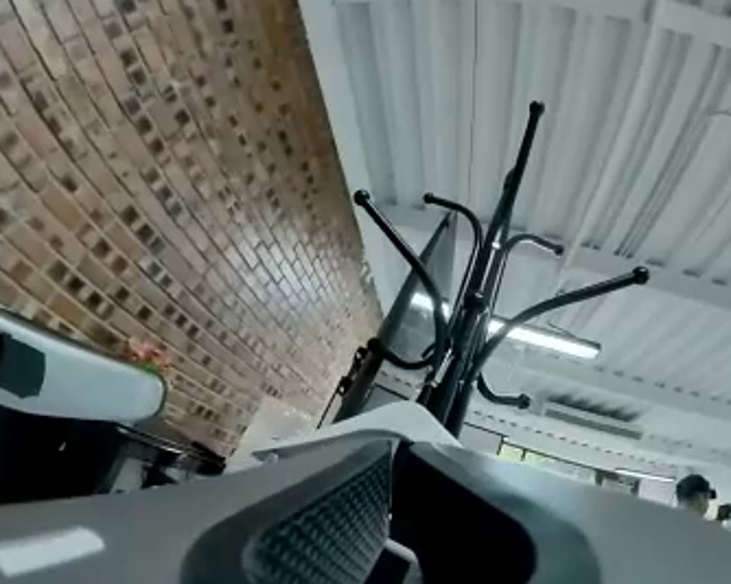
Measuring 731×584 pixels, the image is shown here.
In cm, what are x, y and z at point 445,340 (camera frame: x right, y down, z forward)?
(8.9, 5.5, 36.2)

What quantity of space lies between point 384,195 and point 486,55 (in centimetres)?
120.1

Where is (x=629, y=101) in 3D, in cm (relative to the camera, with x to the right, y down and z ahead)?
(103.4, -76.6, 96.3)

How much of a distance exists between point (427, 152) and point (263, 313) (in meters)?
1.28

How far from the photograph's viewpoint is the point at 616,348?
7.884 ft

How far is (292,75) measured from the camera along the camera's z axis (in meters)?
1.14

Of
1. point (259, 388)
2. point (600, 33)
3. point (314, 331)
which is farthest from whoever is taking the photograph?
point (314, 331)

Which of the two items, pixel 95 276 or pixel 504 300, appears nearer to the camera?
pixel 95 276

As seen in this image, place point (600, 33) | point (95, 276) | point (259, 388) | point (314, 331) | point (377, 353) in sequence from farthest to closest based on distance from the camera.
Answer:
1. point (314, 331)
2. point (259, 388)
3. point (600, 33)
4. point (95, 276)
5. point (377, 353)

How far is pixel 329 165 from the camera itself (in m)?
1.54

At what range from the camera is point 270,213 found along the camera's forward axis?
1.30m

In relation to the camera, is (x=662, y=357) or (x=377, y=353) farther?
(x=662, y=357)

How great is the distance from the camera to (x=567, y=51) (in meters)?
1.04

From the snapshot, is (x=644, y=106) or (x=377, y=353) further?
(x=644, y=106)

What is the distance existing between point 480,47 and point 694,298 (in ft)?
6.23

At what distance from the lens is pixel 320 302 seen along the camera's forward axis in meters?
1.83

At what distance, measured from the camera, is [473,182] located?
6.077 ft

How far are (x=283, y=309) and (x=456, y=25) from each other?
1.52 meters

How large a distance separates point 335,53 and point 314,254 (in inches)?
37.56

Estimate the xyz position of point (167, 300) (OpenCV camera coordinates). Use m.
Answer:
(-0.630, 0.030, 0.988)

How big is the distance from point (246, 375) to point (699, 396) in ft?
13.35

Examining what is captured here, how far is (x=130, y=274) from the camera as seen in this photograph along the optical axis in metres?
0.85

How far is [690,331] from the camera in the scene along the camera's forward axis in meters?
1.82
